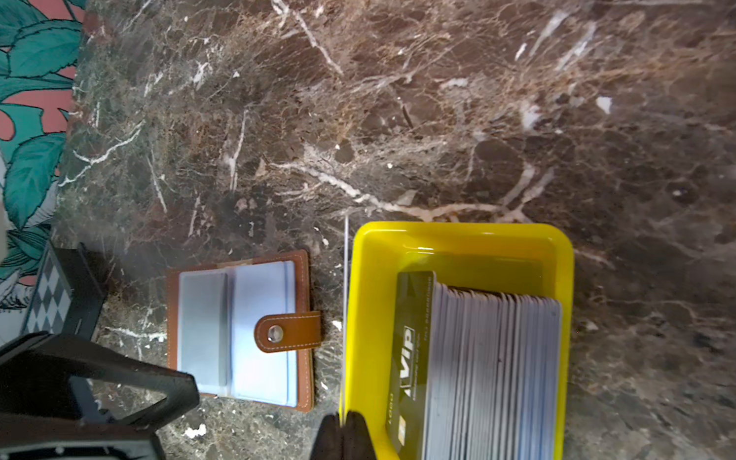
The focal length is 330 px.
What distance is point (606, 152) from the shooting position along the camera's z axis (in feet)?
0.55

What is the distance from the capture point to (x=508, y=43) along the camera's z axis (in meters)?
0.20

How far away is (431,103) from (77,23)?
0.76 m

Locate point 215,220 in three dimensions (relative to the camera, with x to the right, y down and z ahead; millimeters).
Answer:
(-147, -7, 305)

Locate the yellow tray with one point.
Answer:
(458, 234)

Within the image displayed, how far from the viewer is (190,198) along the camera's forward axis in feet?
1.08

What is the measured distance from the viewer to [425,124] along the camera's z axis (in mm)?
212

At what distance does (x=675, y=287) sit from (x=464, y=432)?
4.09 inches

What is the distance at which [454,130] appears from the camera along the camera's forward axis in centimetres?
20.3

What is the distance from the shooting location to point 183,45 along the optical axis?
1.225 ft

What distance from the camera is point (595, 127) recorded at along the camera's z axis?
17.0 cm

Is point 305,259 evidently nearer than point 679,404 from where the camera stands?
No

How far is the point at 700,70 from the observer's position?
0.509 ft

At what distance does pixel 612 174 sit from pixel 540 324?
8.1cm

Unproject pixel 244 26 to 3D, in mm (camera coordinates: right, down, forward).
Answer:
(-122, -184, 319)

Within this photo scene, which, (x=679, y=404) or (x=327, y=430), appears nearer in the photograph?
(x=327, y=430)

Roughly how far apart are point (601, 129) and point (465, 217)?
7.1 centimetres

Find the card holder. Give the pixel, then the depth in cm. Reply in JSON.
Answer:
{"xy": [238, 330], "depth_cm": 25.7}

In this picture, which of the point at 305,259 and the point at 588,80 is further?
the point at 305,259
